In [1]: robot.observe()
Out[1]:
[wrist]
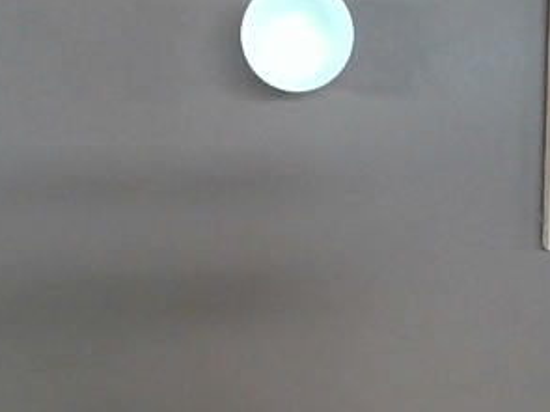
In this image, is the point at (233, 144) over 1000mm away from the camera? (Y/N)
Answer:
N
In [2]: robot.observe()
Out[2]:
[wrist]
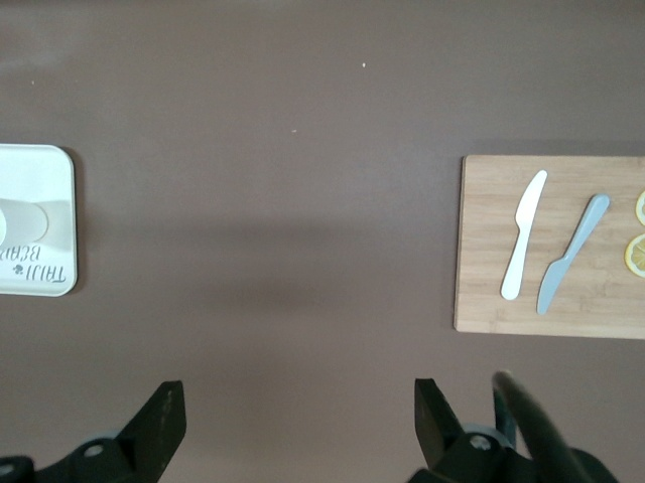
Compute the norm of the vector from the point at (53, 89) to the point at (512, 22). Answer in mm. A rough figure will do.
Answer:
632mm
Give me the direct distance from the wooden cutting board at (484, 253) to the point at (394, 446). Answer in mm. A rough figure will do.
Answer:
309mm
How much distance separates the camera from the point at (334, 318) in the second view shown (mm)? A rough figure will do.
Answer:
554mm
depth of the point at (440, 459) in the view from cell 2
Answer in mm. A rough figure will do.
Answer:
101mm
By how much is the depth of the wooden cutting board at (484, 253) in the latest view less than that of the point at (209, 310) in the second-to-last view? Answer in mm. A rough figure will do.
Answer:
85mm
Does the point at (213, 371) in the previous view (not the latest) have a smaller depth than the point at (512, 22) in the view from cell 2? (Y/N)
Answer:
N
